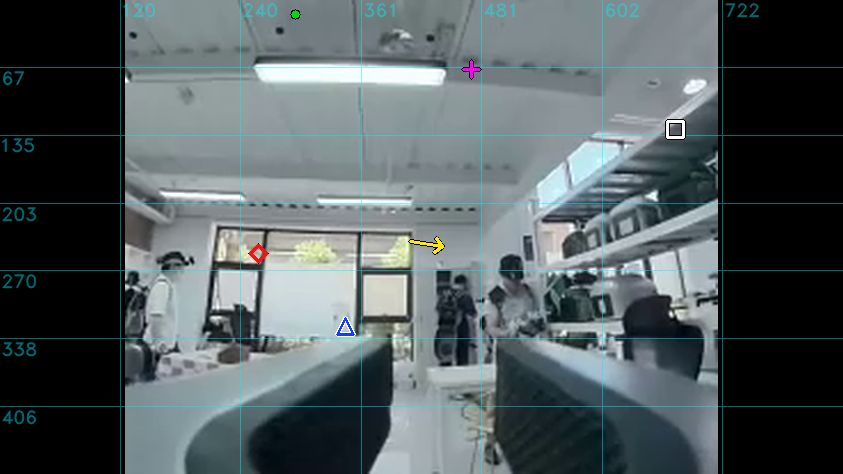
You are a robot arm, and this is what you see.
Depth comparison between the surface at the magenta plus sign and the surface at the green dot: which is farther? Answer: The surface at the magenta plus sign
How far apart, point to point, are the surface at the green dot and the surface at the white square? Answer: 2.31m
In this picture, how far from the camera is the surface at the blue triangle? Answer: 5.61m
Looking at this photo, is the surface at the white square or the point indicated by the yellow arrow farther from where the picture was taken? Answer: The point indicated by the yellow arrow
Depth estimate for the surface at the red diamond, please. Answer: 5.60m
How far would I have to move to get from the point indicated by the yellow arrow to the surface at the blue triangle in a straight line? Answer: 2.05m
